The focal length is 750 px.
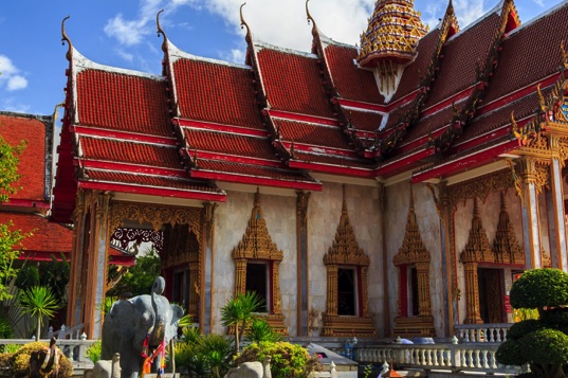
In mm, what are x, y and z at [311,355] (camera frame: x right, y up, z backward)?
(511, -3114, -14294)

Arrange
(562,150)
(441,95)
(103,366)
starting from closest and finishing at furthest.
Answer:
(103,366) < (562,150) < (441,95)

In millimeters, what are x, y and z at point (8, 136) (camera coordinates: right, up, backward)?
(-9504, 1827, -25566)

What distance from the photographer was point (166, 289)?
19985mm

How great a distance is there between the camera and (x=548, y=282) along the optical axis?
9.82m

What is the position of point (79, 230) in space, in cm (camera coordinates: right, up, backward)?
(-489, -99, -1789)

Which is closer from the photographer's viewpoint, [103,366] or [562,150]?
[103,366]

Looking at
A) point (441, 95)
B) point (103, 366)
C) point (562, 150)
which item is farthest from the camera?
point (441, 95)

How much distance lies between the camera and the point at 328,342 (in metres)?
17.3

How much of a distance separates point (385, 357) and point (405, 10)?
11843mm

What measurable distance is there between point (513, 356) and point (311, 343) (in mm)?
7496

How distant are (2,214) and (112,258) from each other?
4530 millimetres

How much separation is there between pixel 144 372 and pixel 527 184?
9.18m

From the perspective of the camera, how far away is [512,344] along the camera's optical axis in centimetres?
973

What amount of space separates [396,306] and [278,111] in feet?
18.7

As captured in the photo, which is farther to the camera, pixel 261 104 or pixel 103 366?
pixel 261 104

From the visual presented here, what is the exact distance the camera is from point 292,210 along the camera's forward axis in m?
18.3

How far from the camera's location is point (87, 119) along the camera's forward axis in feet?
56.7

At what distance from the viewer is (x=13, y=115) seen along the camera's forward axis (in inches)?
1061

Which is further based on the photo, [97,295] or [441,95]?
[441,95]

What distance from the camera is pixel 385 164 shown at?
60.1ft

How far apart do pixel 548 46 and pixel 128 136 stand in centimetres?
967

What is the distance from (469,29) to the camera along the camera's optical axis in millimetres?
19899
